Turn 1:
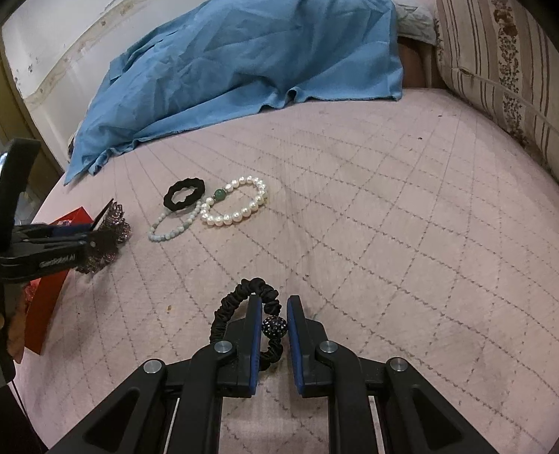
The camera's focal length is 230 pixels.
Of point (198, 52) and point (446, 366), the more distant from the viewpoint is point (198, 52).
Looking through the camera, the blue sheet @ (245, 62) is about 0.384 m away.
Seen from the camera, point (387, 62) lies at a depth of 0.342 m.
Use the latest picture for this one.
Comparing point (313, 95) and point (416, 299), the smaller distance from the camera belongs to point (416, 299).
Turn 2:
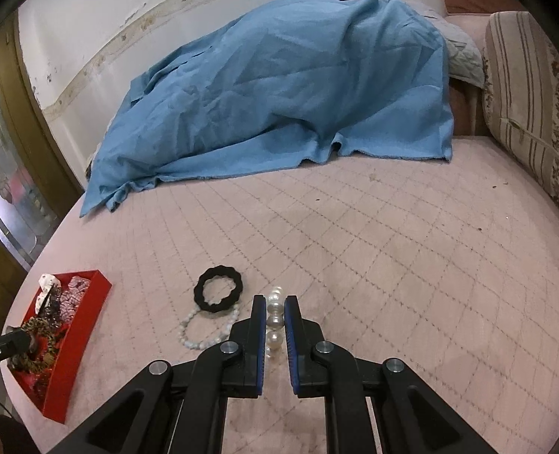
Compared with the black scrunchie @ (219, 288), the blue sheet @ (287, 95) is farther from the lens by 0.133 m.
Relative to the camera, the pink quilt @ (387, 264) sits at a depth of 0.202 m.
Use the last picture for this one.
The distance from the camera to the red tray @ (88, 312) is 0.216 m.
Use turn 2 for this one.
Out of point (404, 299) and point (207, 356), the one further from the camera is point (404, 299).
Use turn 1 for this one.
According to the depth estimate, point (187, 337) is 0.138 m from the camera.
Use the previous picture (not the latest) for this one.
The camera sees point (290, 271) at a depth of 0.161 m.
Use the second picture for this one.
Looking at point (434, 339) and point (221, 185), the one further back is point (221, 185).
